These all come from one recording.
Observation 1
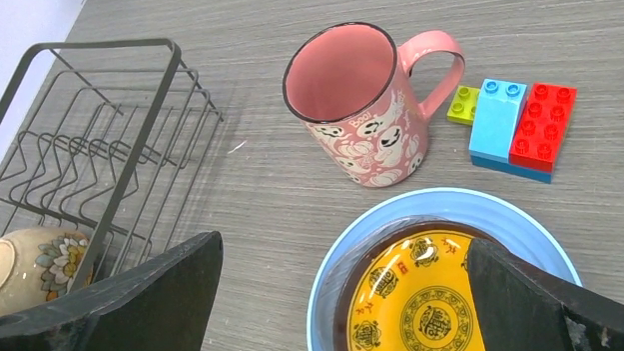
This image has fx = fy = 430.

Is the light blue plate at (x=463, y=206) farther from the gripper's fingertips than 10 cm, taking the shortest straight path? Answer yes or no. Yes.
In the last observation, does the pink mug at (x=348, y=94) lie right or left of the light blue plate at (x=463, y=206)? left
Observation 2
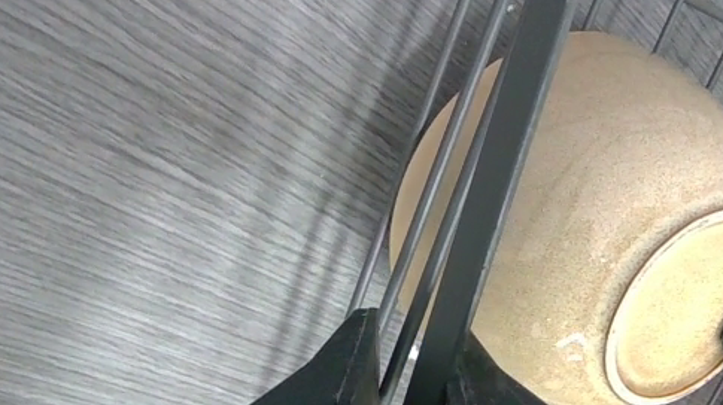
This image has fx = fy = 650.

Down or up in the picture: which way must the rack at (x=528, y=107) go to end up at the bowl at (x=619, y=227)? down
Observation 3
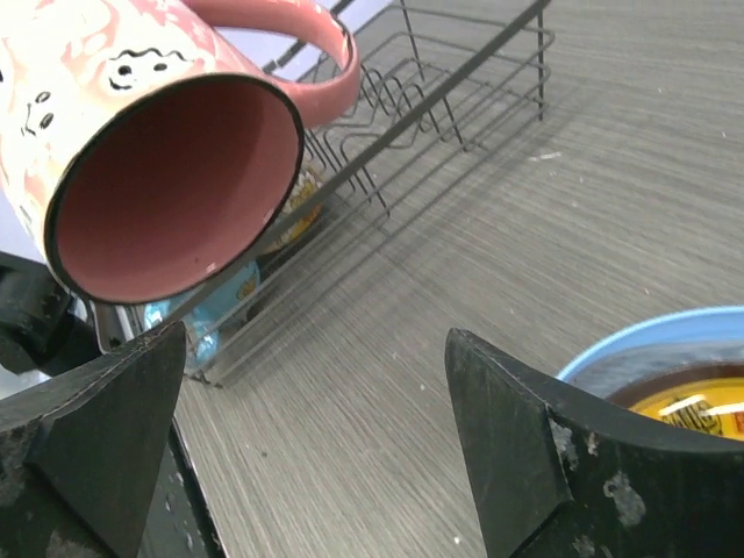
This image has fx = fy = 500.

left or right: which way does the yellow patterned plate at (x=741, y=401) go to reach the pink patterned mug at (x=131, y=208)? left
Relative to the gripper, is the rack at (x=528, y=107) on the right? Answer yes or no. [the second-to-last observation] Yes.
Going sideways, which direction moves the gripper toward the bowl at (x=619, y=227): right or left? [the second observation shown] right
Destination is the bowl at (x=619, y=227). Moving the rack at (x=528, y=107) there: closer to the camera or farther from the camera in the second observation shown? farther
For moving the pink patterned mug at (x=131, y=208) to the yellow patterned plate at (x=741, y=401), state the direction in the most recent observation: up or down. down
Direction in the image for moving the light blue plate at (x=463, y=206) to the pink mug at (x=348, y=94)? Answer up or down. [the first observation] up
